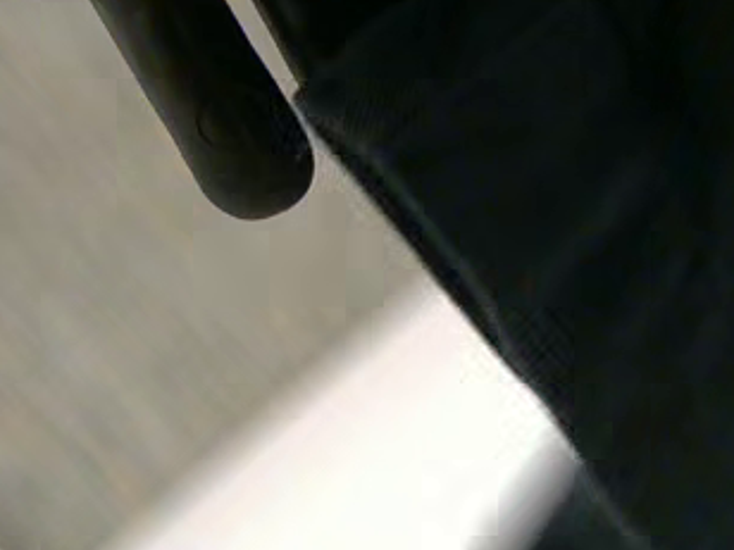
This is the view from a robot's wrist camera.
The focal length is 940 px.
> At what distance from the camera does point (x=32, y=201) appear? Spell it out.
twenty-nine inches
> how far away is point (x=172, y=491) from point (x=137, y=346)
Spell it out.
five inches
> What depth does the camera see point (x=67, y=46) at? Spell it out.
twenty-eight inches
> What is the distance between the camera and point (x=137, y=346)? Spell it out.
thirty inches
